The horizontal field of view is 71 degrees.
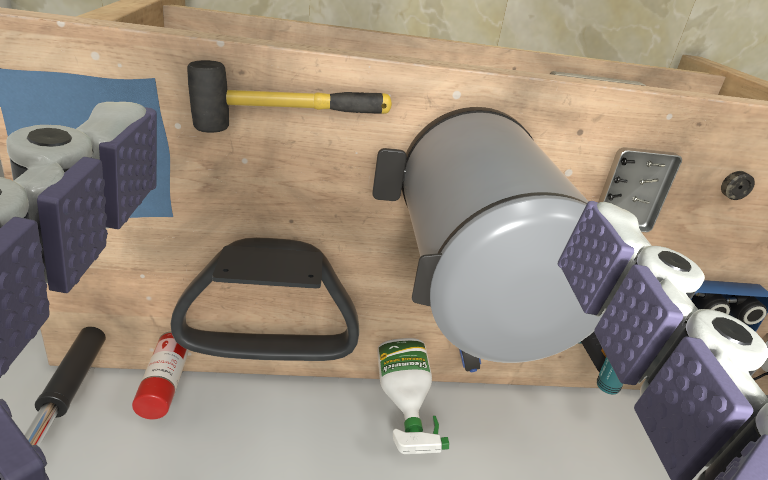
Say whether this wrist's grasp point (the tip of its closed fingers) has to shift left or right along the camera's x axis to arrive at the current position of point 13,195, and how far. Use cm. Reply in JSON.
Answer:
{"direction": "left", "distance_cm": 6.1}

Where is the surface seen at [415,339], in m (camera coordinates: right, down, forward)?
(0.068, 0.214, 1.163)

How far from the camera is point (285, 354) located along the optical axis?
107.9cm

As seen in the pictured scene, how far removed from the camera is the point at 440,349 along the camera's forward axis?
1.19 m

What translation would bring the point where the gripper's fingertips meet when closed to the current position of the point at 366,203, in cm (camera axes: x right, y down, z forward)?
(-3.0, -5.4, 84.9)

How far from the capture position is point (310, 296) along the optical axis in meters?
1.09

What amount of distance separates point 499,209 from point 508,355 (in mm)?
209

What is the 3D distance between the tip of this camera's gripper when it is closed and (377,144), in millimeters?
807

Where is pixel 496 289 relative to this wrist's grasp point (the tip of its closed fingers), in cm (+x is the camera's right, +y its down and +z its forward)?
(13.5, 7.2, 48.8)

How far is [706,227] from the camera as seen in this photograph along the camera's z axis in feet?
3.55

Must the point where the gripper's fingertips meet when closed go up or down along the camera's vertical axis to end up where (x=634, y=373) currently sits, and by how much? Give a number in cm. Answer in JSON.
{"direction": "down", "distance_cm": 4.3}

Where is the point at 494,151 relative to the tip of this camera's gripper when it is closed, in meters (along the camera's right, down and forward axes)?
(0.156, -0.110, 0.601)

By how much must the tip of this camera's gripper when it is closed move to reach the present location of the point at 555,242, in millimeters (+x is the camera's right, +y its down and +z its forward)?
(198, 16, 468)

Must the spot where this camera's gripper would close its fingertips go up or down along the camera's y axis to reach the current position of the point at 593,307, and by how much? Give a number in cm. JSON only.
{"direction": "down", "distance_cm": 3.1}

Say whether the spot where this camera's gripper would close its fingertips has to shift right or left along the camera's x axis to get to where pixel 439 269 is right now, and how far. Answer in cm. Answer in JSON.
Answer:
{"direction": "right", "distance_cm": 6.9}

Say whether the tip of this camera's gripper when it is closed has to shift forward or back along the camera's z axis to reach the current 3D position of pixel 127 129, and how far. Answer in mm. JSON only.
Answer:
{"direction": "back", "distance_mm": 26}

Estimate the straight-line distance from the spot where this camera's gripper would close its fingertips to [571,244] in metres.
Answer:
0.06

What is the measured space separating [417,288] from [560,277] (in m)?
0.17

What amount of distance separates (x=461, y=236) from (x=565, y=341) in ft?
0.69

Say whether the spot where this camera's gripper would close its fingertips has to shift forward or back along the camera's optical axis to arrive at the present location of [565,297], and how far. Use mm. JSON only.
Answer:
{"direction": "forward", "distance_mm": 499}
